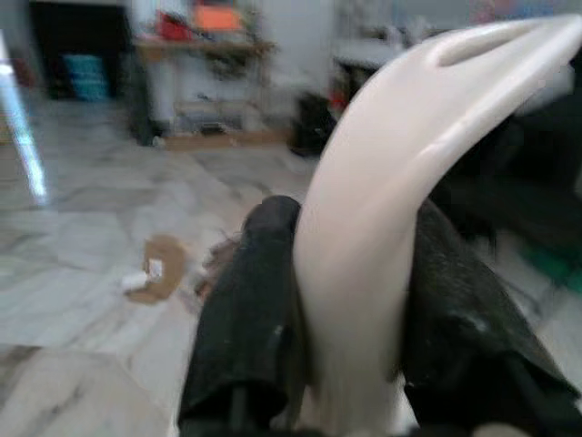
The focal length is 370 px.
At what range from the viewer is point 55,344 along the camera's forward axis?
105.4cm

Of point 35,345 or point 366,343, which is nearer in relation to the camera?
point 366,343

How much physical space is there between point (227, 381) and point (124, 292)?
132.2 centimetres

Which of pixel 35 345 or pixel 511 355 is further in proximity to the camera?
pixel 35 345

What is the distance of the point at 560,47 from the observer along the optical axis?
0.251 ft

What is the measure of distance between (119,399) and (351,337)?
1059 mm

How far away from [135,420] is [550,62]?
1.048m

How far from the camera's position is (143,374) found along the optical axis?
97.7 centimetres

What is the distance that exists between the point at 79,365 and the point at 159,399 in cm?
26.2

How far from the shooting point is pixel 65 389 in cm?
93.7

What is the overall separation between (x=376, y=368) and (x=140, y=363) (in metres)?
1.105

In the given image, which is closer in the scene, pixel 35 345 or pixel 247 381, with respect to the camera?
pixel 247 381

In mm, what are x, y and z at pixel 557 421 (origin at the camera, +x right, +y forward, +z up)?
(64, 88, -50)

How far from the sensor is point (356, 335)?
0.063 metres

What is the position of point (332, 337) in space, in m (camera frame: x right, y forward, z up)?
(0.007, 0.063, -0.021)

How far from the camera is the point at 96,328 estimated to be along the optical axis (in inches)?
43.81

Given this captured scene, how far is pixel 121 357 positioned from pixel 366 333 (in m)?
1.142

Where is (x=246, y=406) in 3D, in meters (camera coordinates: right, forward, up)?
(-0.009, 0.076, -0.040)

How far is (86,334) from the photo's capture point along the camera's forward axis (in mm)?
1090

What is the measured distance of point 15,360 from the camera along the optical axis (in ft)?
3.307

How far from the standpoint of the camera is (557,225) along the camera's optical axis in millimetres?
909
